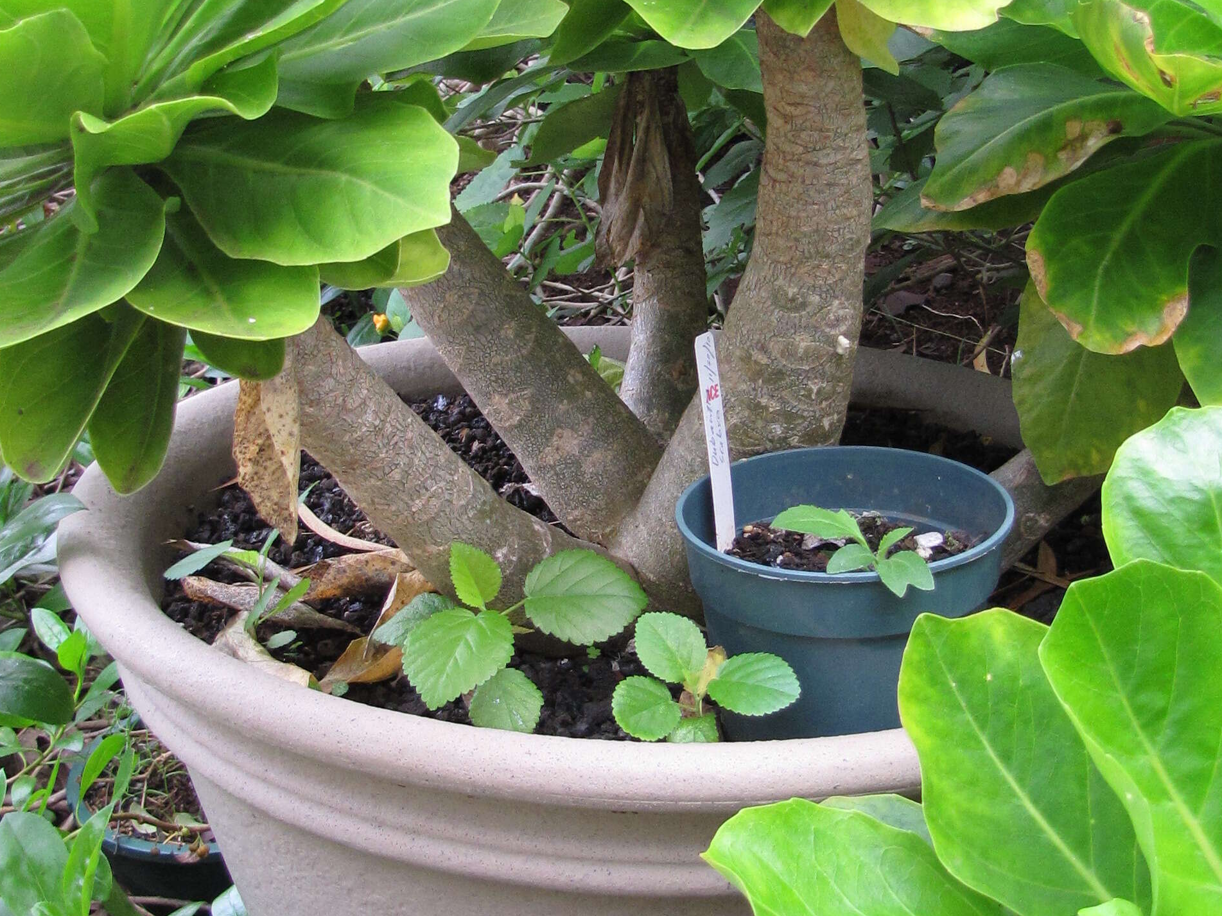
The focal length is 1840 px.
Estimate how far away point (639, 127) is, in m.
0.915
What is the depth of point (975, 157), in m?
0.793
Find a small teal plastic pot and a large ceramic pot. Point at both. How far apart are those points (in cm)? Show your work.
Small teal plastic pot: pixel (839, 603), depth ≈ 75.5 cm
Large ceramic pot: pixel (488, 915), depth ≈ 76.6 cm
Gap across the image ≈ 19.6 cm
Depth gap = 76.6 - 75.5 = 1.1 cm
Straight-line distance = √(gap across the image² + depth gap²) = √(19.6² + 1.1²) = 19.6 cm
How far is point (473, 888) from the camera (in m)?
0.759
